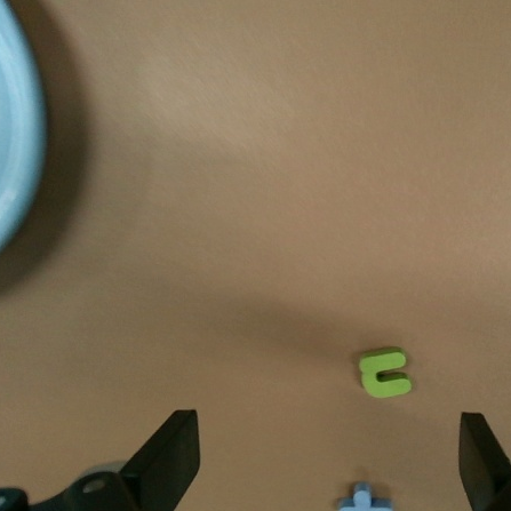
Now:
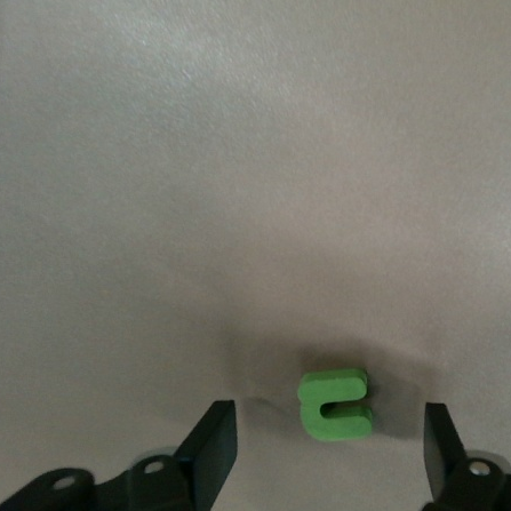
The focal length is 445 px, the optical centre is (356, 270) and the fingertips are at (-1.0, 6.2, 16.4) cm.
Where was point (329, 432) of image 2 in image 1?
[381, 391]
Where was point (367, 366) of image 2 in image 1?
[404, 344]
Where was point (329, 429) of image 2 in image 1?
[381, 388]
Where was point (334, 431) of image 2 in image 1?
[384, 390]
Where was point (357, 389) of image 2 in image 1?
[399, 360]
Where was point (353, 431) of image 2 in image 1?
[398, 389]
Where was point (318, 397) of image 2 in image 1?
[373, 367]
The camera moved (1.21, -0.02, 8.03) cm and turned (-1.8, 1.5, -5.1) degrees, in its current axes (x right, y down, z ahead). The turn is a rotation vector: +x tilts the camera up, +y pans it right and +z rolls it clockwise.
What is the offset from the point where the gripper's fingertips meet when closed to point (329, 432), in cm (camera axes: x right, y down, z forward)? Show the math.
Same point in image 1: (381, 391)
Lens distortion: small
Corrected for the turn = (381, 391) rotated by (1.8, -1.5, 5.1) degrees = (359, 377)
Shift in y = 377 − 432 = -55 px
Pixels from centre = 377 − 270 = 107 px
Depth = (focal length × move down − pixels from centre × move ahead) ÷ shift = (445 × (-0.02) − 107 × 8.03) ÷ (-55) = (-8.9 − 859.21) ÷ (-55) = -868.11 ÷ (-55) = 15.8 cm
Right of the camera = (x − centre x) × depth ÷ focal length = (329 − 356) × 15.8 ÷ 445 = -1.0 cm
Down from the camera = (y − centre y) × depth ÷ focal length = (432 − 270) × 15.8 ÷ 445 = 5.8 cm
Offset = (right, down, depth) − fingertips = (-1.0, 5.8, 15.8) − (-1.0, 6.2, 16.4) = (0.0, -0.4, -0.6) cm
Between the fingers? yes
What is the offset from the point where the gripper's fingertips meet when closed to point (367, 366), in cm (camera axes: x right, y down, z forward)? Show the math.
Same point in image 1: (404, 344)
Lens distortion: small
Corrected for the turn = (404, 344) rotated by (1.8, -1.5, 5.1) degrees = (386, 333)
Shift in y = 333 − 366 = -33 px
Pixels from centre = 333 − 270 = 63 px
Depth = (focal length × move down − pixels from centre × move ahead) ÷ shift = (445 × (-0.02) − 63 × 8.03) ÷ (-33) = (-8.9 − 505.89) ÷ (-33) = -514.79 ÷ (-33) = 15.6 cm
Right of the camera = (x − centre x) × depth ÷ focal length = (367 − 356) × 15.6 ÷ 445 = 0.4 cm
Down from the camera = (y − centre y) × depth ÷ focal length = (366 − 270) × 15.6 ÷ 445 = 3.4 cm
Offset = (right, down, depth) − fingertips = (0.4, 3.4, 15.6) − (-1.0, 6.2, 16.4) = (1.4, -2.8, -0.8) cm
Between the fingers? no
